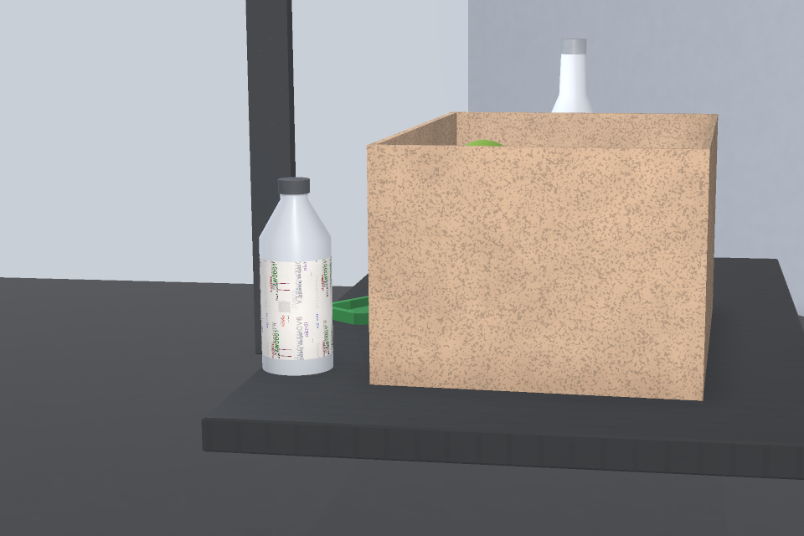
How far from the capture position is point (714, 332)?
1.56 m

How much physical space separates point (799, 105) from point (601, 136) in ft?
13.37

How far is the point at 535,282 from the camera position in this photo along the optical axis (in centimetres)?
131.0

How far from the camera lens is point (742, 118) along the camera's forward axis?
18.870 feet

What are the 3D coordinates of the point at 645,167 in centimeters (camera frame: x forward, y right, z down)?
(127.1, 20.9, -8.7)

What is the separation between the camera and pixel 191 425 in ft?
13.93

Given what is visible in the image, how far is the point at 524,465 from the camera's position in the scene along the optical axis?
1.21m

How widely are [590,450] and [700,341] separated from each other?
16.1cm

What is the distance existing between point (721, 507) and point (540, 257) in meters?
2.38

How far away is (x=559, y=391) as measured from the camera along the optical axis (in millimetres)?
1323

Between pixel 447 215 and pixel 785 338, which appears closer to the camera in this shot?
pixel 447 215

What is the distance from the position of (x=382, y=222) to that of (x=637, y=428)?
29.7 centimetres

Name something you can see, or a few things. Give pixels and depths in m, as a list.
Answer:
- bottle (296, 286): 1.381 m

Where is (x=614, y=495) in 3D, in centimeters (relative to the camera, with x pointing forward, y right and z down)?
(361.0, 51.7, 55.4)

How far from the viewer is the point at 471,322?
133.0cm

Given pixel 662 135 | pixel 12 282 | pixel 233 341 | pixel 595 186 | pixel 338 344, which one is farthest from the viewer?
pixel 12 282

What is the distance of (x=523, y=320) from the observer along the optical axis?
4.327ft

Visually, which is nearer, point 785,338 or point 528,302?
point 528,302
